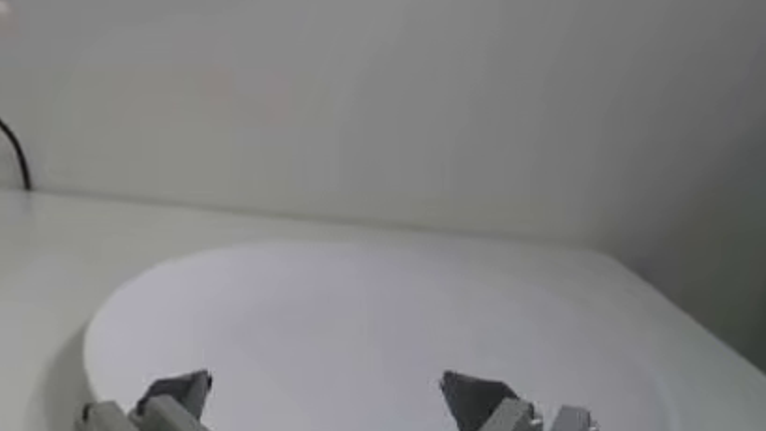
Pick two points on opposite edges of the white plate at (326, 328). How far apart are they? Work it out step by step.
Physical size: about 30.7 cm
Opposite edges: (134, 281), (670, 413)
Apparent size = sqrt((670 - 134)^2 + (413 - 281)^2) = 552 px
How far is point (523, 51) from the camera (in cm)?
59.4
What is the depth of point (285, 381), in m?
0.340
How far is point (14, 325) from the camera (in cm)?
38.7
